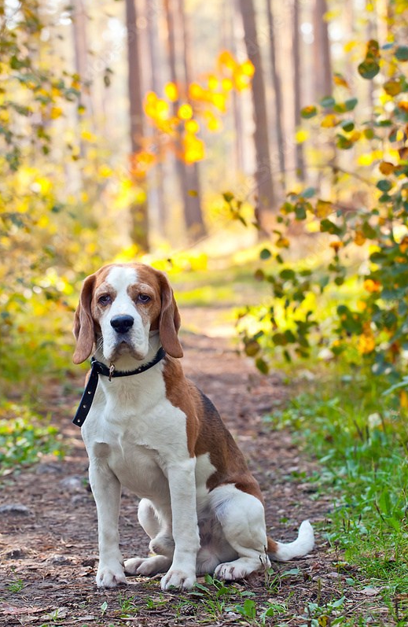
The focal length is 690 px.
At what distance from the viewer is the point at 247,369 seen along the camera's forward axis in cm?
883

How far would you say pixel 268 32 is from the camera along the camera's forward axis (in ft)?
98.2

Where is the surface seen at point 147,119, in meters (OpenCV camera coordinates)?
(-1.72, -5.86, 20.93)

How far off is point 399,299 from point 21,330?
433 centimetres

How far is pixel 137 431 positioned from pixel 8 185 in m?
6.99

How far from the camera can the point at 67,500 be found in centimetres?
489

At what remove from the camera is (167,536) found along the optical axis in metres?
3.72

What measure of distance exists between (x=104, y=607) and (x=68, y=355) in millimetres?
5980

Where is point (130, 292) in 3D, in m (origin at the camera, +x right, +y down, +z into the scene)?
(-0.36, -0.10, 3.33)

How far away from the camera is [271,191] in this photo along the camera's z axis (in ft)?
61.1

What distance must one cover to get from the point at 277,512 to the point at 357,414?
1.46m

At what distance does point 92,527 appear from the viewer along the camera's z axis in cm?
446

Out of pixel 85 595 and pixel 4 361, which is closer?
pixel 85 595

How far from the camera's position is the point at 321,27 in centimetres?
2059

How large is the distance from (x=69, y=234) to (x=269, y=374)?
615cm

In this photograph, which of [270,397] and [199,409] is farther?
[270,397]

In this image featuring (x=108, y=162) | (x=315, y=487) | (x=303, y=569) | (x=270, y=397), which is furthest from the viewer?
(x=108, y=162)

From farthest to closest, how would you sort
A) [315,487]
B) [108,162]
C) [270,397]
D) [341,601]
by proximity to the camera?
[108,162], [270,397], [315,487], [341,601]

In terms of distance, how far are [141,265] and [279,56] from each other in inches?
1757

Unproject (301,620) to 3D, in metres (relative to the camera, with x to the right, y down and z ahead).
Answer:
(0.41, 1.30, 2.95)

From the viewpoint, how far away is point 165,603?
3187 millimetres

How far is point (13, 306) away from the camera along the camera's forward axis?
7.59 meters

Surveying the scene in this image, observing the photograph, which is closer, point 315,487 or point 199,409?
point 199,409
